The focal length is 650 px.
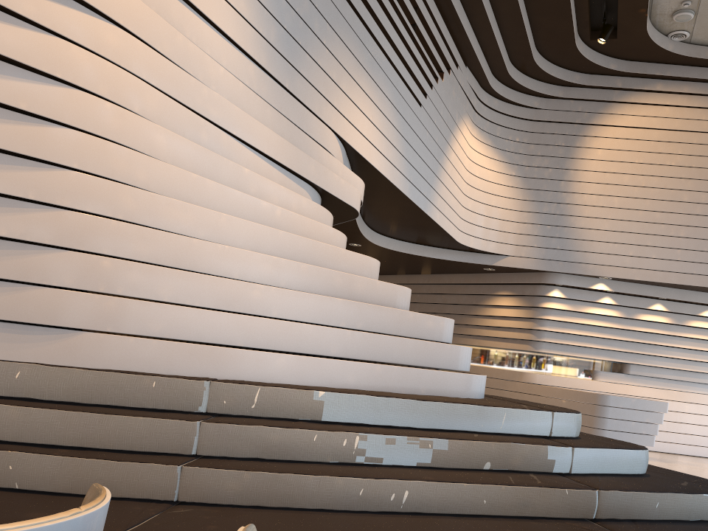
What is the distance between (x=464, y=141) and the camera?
959 cm

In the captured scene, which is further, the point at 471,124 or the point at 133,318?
the point at 471,124

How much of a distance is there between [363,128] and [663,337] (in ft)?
24.0

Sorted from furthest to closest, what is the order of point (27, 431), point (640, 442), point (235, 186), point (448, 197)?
point (640, 442) > point (448, 197) > point (235, 186) > point (27, 431)

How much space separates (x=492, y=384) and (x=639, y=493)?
25.9ft

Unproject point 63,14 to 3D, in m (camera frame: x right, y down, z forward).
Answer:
(-1.26, -1.08, 2.96)

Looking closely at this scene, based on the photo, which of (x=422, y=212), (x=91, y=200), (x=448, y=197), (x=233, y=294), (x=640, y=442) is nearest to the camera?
(x=91, y=200)

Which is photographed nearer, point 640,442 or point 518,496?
point 518,496

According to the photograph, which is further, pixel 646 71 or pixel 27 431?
pixel 646 71

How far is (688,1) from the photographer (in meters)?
8.85

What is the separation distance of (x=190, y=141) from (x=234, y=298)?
887 millimetres

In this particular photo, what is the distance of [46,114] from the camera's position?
292cm

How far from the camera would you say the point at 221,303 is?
3.43m

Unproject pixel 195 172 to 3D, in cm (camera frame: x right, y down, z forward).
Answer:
(-87, -51, 365)

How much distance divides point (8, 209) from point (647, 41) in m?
9.24

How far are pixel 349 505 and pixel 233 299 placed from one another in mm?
1239

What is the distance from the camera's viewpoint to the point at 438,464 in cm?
342

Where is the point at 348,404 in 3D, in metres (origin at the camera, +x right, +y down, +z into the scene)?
(-0.03, 0.74, 3.43)

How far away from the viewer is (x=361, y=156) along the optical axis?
6089 millimetres

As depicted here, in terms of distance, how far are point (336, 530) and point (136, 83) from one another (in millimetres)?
2324

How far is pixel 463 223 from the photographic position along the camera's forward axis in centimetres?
983

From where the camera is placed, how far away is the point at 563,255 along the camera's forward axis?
10.2 metres

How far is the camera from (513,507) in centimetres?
325
